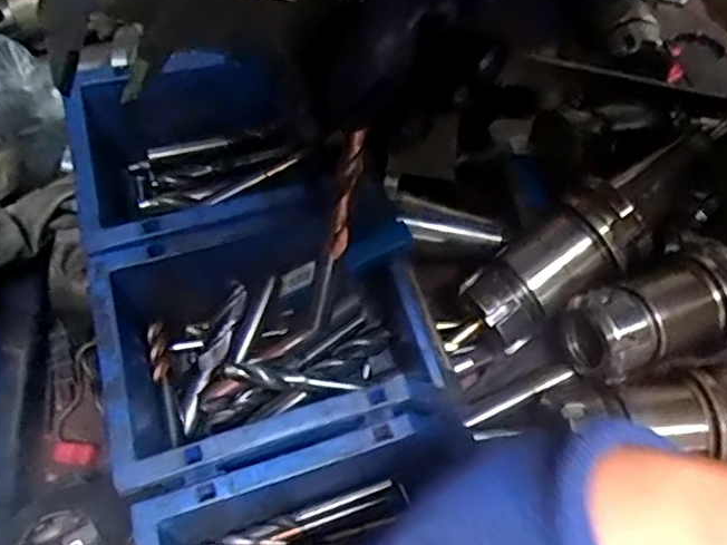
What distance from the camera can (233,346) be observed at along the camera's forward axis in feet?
1.101

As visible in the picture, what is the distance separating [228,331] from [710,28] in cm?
44.2

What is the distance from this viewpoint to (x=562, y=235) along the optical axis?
1.272 ft

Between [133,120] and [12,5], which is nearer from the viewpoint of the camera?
[133,120]

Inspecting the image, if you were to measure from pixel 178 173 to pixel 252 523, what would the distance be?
0.190 metres

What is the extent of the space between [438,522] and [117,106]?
279 millimetres

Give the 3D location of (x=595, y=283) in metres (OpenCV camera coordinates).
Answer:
(0.128, 0.006, 0.380)

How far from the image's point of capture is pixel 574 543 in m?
0.179

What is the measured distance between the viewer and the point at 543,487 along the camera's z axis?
0.188 metres

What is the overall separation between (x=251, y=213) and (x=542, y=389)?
0.190 m

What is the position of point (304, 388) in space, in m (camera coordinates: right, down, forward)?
(-0.027, 0.054, 0.328)

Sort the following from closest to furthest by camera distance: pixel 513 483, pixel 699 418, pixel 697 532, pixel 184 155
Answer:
1. pixel 697 532
2. pixel 513 483
3. pixel 699 418
4. pixel 184 155

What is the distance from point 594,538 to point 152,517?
0.178 meters

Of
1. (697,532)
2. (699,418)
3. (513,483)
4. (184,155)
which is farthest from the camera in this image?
(184,155)

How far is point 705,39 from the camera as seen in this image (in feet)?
1.753

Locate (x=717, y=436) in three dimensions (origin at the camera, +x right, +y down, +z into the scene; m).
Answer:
(0.177, 0.082, 0.343)

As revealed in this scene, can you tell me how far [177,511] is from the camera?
0.282m

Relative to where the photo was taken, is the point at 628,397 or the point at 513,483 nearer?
the point at 513,483

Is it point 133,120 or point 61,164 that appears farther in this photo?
point 61,164

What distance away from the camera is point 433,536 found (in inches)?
7.64

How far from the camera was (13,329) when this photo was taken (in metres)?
0.393

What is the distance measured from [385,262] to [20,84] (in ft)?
0.751

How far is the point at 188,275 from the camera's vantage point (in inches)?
12.99
